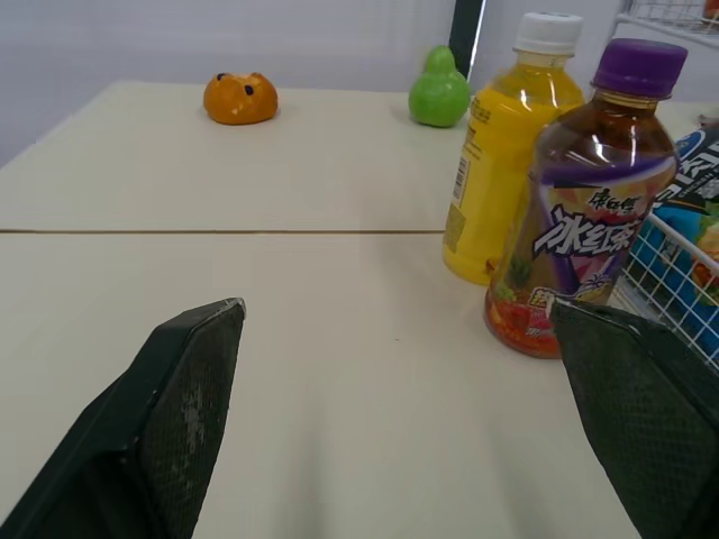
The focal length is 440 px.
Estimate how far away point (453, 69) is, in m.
0.51
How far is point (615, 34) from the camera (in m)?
0.29
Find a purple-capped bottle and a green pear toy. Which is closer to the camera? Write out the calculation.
Purple-capped bottle: at (584, 248), depth ≈ 19.6 cm
Green pear toy: at (438, 92), depth ≈ 51.0 cm
Depths: 19.6 < 51.0
Answer: purple-capped bottle
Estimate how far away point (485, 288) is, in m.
0.29
